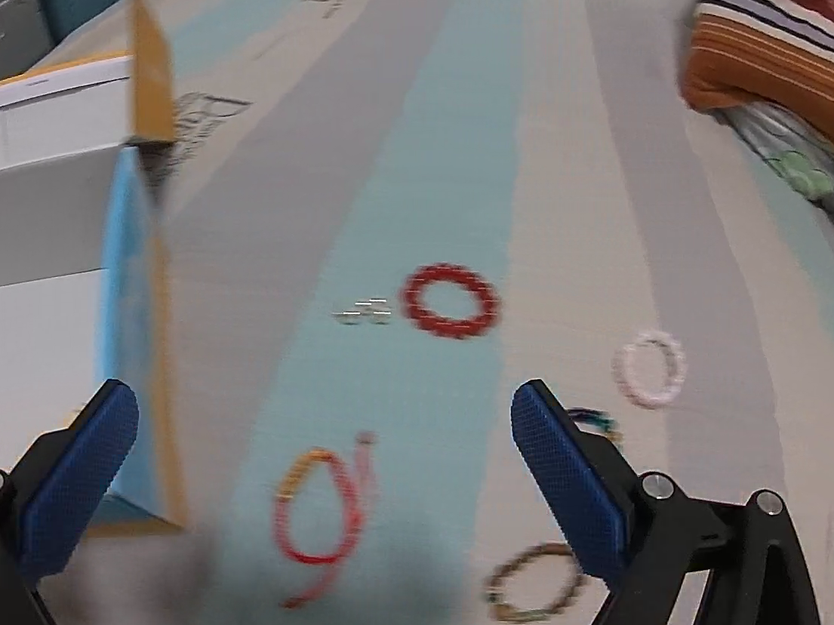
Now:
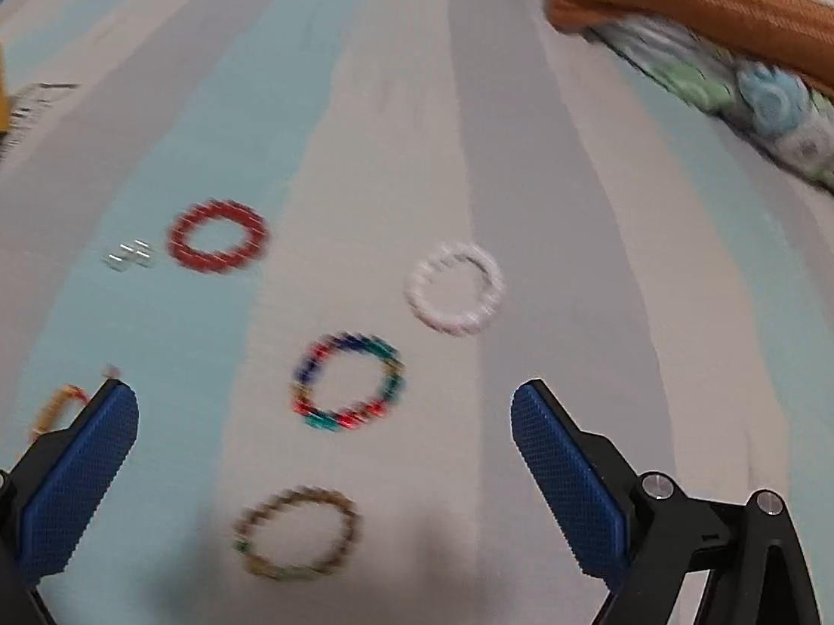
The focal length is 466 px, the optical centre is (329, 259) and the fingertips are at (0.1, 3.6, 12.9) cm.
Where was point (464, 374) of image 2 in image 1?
[657, 445]
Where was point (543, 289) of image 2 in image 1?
[708, 372]
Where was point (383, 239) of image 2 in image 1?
[594, 319]
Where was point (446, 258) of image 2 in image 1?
[644, 342]
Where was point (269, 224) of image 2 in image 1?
[498, 294]
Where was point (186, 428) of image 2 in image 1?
[445, 492]
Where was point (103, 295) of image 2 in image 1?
[341, 352]
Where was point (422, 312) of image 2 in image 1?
[630, 390]
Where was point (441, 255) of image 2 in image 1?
[639, 339]
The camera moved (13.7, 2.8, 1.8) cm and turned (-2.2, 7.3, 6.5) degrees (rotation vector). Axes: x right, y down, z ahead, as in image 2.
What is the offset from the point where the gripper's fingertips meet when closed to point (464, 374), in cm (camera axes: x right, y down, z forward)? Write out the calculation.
Match in image 1: (657, 445)
Lens distortion: too large to triangulate
Depth by eye: about 27.9 cm
Right of the camera: about 8.5 cm
Down from the camera: about 7.2 cm
Offset = (right, down, depth) - fingertips = (8.5, 7.2, 27.9) - (0.1, 3.6, 12.9) = (8.4, 3.6, 15.0) cm
Between the fingers? no
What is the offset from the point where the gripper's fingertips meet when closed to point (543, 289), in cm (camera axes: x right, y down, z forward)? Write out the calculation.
Match in image 1: (708, 372)
Lens distortion: too large to triangulate
Depth by eye: about 32.1 cm
Right of the camera: about 15.9 cm
Down from the camera: about 2.3 cm
Offset = (right, down, depth) - fingertips = (15.9, 2.3, 32.1) - (0.1, 3.6, 12.9) = (15.8, -1.3, 19.2) cm
Between the fingers? no
